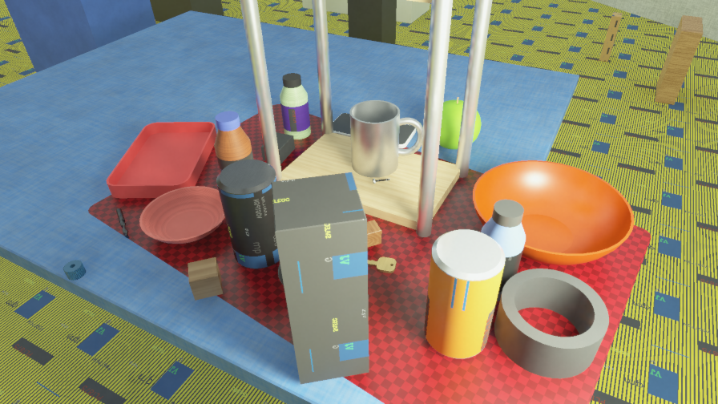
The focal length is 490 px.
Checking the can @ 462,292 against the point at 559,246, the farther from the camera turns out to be the point at 559,246.
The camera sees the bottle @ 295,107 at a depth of 80.9 cm.
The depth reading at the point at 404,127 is 85.5 cm.
